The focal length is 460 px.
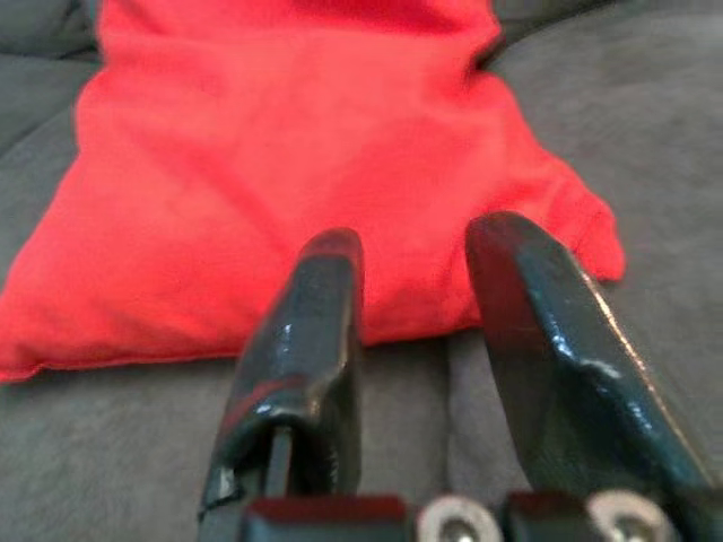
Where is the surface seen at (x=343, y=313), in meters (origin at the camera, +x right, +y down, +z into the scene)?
(-0.002, 0.007, 0.063)

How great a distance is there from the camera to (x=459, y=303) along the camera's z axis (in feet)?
0.748

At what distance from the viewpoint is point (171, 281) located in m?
0.232

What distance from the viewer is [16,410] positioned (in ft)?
0.945

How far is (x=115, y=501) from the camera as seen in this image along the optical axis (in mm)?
265

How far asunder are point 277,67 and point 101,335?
0.183 m

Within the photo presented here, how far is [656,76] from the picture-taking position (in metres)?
0.363

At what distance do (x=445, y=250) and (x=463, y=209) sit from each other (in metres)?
0.025

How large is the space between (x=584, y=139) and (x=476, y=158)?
141 mm

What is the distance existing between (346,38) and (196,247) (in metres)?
0.171

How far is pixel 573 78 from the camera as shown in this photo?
397 mm

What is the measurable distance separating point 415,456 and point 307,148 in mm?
196

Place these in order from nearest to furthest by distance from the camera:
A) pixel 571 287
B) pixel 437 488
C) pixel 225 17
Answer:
pixel 571 287 → pixel 437 488 → pixel 225 17

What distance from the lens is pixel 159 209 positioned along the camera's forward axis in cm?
24.0

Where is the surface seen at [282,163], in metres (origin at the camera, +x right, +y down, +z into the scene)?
(-0.040, -0.053, 0.239)

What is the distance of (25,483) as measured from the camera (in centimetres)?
27.3

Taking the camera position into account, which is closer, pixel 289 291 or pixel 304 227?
pixel 289 291

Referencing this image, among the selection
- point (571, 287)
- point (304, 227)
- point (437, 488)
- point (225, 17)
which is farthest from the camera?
point (225, 17)

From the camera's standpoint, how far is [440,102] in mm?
262

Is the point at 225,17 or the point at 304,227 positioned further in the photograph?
the point at 225,17

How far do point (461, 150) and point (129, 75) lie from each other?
249mm

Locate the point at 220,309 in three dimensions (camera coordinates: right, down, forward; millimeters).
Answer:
(-71, 24, 233)

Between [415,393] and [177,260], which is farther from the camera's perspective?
[415,393]
